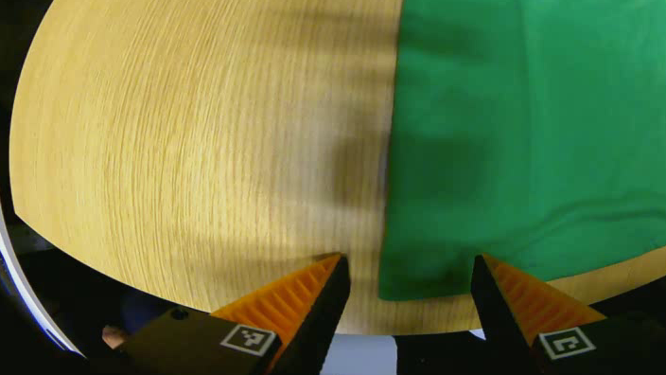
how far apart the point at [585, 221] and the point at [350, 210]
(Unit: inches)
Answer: Roughly 6.4 in.
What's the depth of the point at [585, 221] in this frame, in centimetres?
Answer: I'd estimate 15.7 cm.
